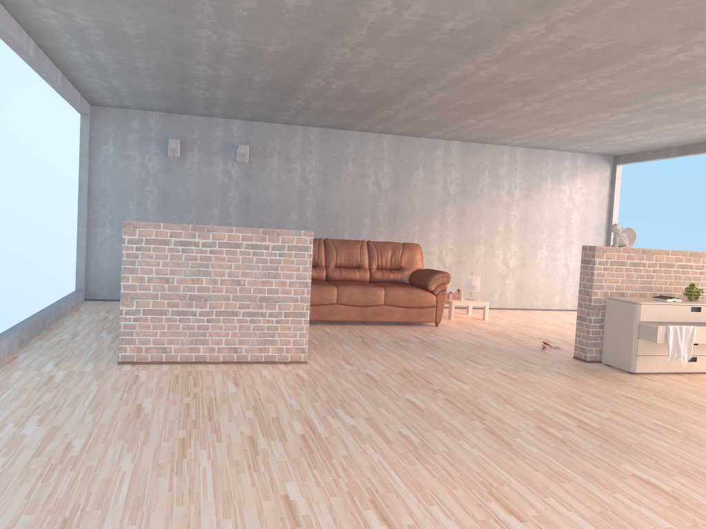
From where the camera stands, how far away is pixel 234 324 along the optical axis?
4700 millimetres

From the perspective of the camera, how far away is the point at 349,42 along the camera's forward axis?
4.54 meters

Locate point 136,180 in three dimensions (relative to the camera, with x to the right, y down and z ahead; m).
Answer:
(-2.79, -1.08, 7.89)

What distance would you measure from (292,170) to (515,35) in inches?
182

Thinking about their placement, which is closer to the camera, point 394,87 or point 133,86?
point 394,87

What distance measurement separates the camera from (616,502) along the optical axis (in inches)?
101

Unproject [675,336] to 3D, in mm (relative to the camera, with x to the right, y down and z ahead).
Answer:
(2593, 580, 4918)

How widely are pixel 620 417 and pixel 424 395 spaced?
1.23 m

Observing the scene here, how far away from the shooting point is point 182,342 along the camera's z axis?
15.1 ft

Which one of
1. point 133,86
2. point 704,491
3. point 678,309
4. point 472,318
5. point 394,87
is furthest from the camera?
point 472,318

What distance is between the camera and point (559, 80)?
530cm

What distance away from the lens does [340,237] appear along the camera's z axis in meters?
8.61

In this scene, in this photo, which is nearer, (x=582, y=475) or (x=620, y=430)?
(x=582, y=475)

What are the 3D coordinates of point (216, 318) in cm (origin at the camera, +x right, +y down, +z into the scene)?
(-104, 41, 466)

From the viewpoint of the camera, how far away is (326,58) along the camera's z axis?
16.4ft

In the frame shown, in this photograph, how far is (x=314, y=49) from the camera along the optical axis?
4759 mm

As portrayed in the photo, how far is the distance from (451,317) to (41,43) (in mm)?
5407

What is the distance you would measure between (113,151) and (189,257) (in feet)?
13.0

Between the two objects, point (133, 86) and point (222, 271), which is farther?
point (133, 86)

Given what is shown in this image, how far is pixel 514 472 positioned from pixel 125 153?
664 centimetres

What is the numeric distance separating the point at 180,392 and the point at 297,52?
9.12ft

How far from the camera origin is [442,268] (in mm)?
9037

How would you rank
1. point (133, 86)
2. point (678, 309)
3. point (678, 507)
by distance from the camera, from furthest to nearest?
point (133, 86) > point (678, 309) > point (678, 507)
